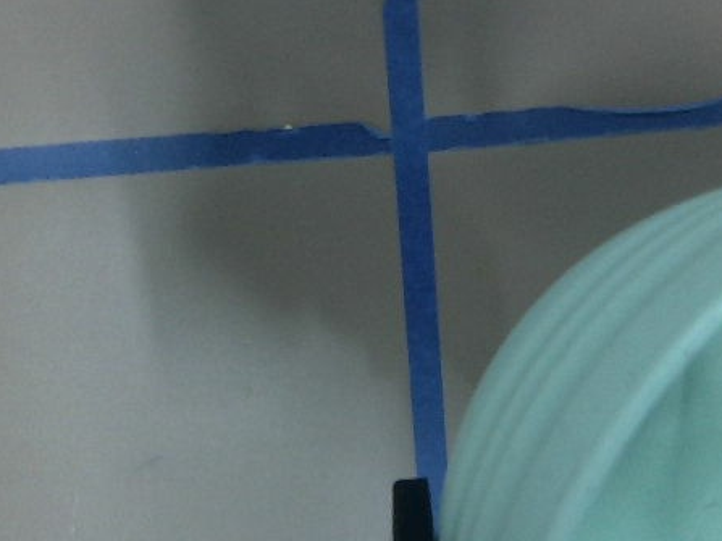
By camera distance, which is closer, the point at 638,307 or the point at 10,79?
the point at 638,307

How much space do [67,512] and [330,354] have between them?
0.092 m

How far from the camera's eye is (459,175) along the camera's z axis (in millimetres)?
216

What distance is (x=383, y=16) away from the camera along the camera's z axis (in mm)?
207

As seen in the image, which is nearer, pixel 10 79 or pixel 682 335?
pixel 682 335

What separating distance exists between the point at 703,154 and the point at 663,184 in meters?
0.015

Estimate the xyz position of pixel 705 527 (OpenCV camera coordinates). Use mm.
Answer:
(82, 62, 178)

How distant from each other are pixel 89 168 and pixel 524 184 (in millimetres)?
123

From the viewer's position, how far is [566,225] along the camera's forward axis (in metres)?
0.221

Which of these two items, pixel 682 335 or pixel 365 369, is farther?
pixel 365 369

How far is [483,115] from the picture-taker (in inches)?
8.41

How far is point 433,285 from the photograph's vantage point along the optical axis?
22.2 cm

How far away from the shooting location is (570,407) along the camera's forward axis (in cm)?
11.1

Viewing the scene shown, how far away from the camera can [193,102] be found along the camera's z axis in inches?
8.19

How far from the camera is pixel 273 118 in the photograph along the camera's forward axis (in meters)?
0.210

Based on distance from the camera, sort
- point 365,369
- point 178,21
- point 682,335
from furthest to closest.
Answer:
point 365,369 → point 178,21 → point 682,335

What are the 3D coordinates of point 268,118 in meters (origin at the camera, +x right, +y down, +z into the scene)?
(-0.026, -0.043, 0.210)

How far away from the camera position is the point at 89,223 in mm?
212

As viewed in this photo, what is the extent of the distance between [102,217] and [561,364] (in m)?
0.143

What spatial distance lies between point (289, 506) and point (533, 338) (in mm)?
126

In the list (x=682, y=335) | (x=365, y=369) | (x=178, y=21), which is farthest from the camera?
(x=365, y=369)

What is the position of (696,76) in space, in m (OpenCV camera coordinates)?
(0.098, -0.057, 0.216)
